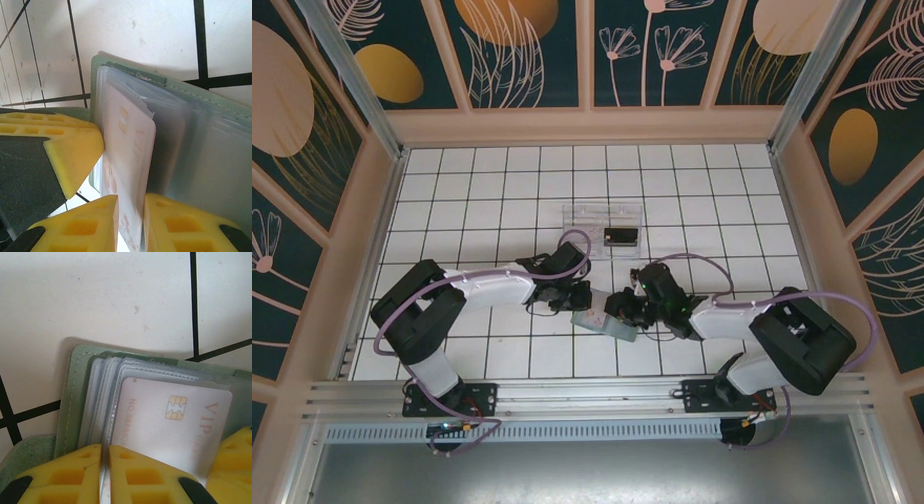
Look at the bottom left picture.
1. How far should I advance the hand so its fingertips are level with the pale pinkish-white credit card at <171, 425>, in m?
0.009 m along the approach axis.
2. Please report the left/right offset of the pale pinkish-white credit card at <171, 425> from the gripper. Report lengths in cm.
Around 3.1 cm to the right.
